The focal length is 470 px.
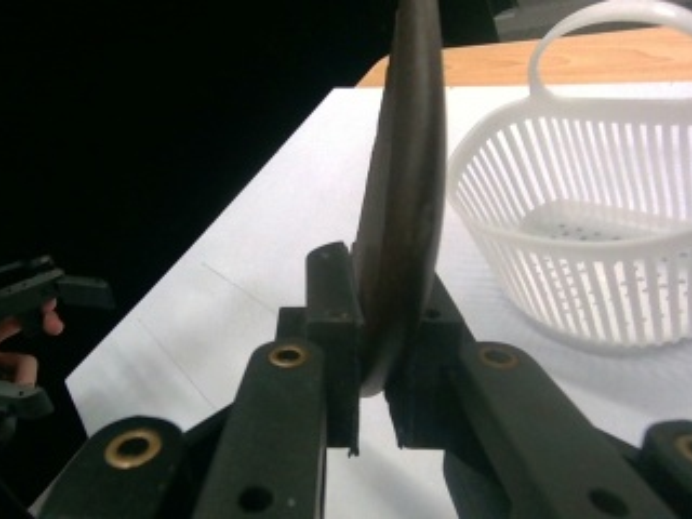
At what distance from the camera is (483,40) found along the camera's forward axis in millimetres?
1374

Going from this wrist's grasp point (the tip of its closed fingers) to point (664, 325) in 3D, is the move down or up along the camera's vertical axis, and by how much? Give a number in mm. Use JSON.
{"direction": "down", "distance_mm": 25}

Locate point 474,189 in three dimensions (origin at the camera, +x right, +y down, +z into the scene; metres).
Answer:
(0.078, -0.043, 0.290)

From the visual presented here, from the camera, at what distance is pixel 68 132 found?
97.4 centimetres

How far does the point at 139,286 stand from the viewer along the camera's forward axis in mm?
1158

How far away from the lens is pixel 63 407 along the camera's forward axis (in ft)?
3.587

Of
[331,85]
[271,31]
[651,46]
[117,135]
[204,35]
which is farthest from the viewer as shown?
[331,85]

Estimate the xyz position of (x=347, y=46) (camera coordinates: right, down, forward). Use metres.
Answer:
(0.001, -0.639, 1.409)

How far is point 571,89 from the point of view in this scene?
15.89 inches

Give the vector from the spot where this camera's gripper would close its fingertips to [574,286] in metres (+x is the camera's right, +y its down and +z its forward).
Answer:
(0.104, 0.006, 0.114)

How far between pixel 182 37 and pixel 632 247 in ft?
3.753

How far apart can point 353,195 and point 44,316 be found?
0.950ft

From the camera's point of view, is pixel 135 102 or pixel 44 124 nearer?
pixel 44 124

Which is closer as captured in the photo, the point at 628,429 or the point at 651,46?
the point at 628,429

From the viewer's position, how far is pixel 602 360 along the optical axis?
257 mm

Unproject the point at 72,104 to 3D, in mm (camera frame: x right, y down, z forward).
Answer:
(-585, -330, 966)

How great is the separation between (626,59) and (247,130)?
99.7 cm

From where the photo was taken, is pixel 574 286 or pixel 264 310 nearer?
pixel 574 286

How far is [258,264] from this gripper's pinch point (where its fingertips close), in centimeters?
37.4

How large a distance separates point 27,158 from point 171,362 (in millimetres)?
763

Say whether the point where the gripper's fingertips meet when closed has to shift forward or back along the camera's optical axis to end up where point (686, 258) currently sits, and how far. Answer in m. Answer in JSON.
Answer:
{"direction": "forward", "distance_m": 0.083}

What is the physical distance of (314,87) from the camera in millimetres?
1370

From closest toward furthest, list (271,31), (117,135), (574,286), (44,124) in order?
(574,286) → (44,124) → (117,135) → (271,31)

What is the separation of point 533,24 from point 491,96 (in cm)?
145.3

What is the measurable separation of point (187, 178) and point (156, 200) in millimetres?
95

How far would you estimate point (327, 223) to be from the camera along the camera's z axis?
46.1 cm

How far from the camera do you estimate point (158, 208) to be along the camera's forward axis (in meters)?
1.146
